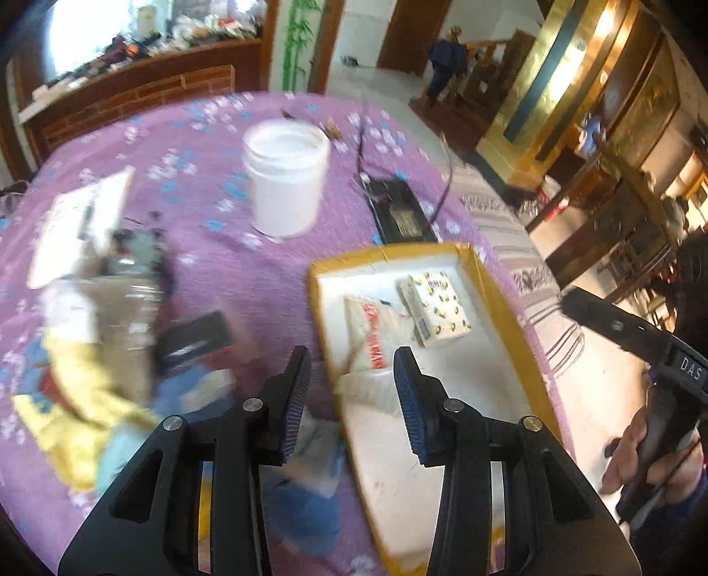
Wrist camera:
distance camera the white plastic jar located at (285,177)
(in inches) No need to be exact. The camera is 9 in from the white plastic jar located at (285,177).
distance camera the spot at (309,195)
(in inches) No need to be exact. The camera is 10 in from the spot at (309,195).
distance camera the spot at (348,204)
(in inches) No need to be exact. The camera is 14 in from the spot at (348,204).
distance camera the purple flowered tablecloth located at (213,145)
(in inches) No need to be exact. The camera is 14 in from the purple flowered tablecloth located at (213,145).
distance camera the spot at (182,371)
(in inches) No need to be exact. The camera is 7 in from the spot at (182,371).
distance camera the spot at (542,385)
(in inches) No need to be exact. The camera is 8 in from the spot at (542,385).
